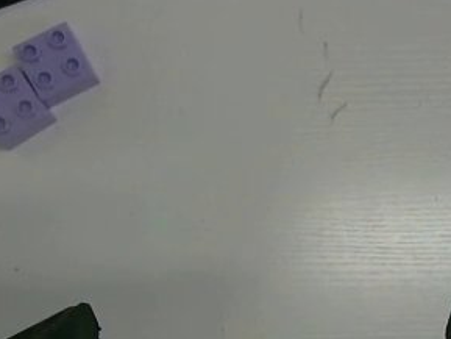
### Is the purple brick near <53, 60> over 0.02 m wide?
yes

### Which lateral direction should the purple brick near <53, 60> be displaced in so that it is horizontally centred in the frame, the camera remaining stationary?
right

